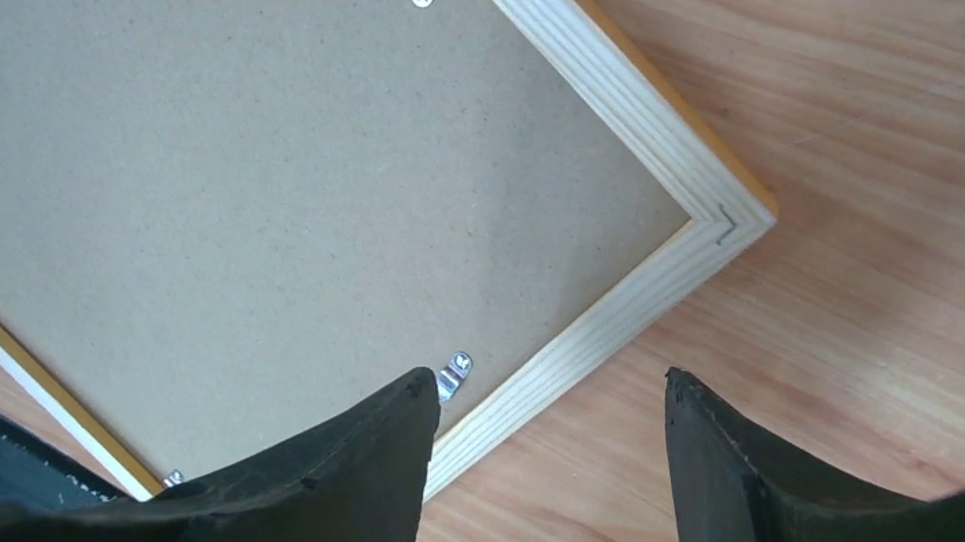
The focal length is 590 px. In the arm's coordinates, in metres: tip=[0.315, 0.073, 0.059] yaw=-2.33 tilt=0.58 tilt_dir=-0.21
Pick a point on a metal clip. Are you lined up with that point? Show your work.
Metal clip: at (463, 360)
Going straight down, the gripper lands at: (592, 322)
Gap right in the image ≈ -0.049 m
Gap up in the image ≈ -0.022 m
Image right, in the arm's axes = (cos(yaw), sin(yaw)) = (cos(-2.33), sin(-2.33)) = (-0.688, -0.725)
Image up, in the arm's axes = (-sin(yaw), cos(yaw)) = (0.725, -0.688)
Move = gap right × image right + gap up × image up = -0.049 × (-0.688, -0.725) + (-0.022) × (0.725, -0.688) = (0.018, 0.051) m
Target = tip + move = (0.315, 0.073) + (0.018, 0.051) = (0.333, 0.124) m
Distance to move = √(0.018² + 0.051²) = 0.054 m
Lined up (within 0.02 m)? 0.054 ≥ 0.02, so no
